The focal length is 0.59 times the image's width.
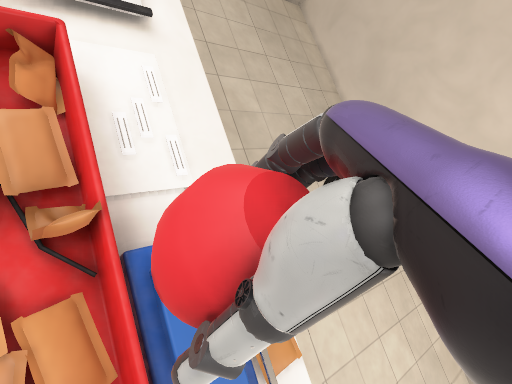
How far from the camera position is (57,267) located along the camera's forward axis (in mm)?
616

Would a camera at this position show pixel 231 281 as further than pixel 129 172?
No

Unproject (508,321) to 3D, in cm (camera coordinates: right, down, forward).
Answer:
(6.1, 3.1, 7.4)

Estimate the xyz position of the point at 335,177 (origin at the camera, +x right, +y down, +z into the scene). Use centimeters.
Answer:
(7.8, -1.4, 30.3)

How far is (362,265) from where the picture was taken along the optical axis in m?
0.125

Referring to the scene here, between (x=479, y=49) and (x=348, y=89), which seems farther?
(x=348, y=89)

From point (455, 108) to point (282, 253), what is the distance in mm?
2814

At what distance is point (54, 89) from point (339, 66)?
2.933m

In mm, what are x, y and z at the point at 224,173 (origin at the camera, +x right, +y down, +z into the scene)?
(-24, -14, 237)

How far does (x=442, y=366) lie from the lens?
95.85 inches

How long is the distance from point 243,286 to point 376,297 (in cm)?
242.4

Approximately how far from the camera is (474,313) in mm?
81

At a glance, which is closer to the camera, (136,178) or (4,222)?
(4,222)

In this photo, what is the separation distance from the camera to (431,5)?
2.445 meters

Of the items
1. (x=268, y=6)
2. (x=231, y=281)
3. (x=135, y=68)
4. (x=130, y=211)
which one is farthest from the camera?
(x=268, y=6)

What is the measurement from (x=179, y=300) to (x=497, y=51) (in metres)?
2.822

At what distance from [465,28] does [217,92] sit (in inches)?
74.78

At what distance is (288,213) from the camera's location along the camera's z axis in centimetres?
14.7

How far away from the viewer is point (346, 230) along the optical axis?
0.124 meters

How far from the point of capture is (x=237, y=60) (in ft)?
7.990

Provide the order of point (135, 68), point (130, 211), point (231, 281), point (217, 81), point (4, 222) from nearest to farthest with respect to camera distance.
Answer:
point (231, 281), point (4, 222), point (130, 211), point (135, 68), point (217, 81)

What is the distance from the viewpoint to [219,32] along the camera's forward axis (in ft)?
8.008

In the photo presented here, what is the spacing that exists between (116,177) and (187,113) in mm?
328
